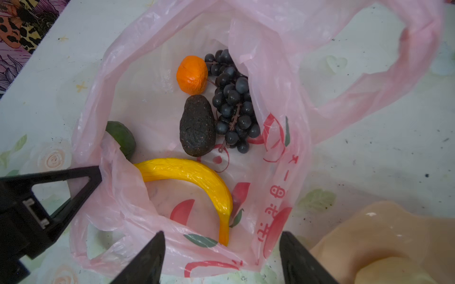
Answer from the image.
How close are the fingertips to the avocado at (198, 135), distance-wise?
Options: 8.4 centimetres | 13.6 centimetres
13.6 centimetres
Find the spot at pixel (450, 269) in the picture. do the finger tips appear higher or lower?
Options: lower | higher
higher
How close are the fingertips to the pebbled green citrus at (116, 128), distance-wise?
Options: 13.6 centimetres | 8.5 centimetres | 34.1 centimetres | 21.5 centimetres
21.5 centimetres
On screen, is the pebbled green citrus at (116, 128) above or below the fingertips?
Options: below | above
above
